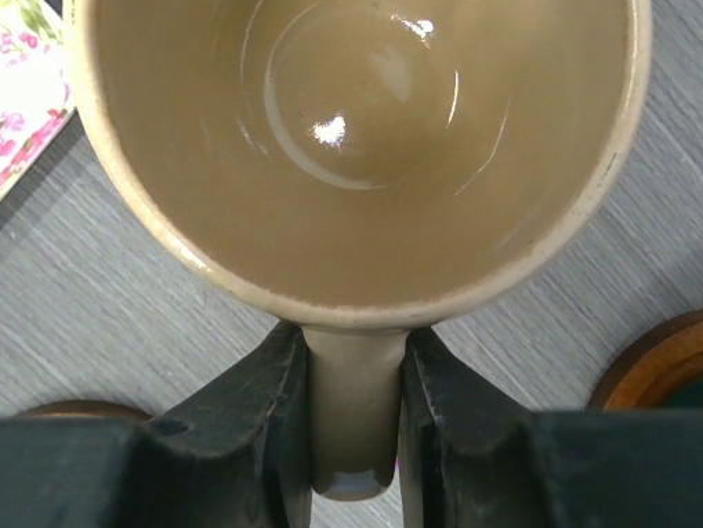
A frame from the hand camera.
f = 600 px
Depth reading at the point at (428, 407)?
8 cm.

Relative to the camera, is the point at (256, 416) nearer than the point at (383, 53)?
Yep.

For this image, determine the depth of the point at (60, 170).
21 cm.

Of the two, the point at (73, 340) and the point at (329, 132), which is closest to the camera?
The point at (329, 132).

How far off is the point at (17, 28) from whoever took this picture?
20 cm.

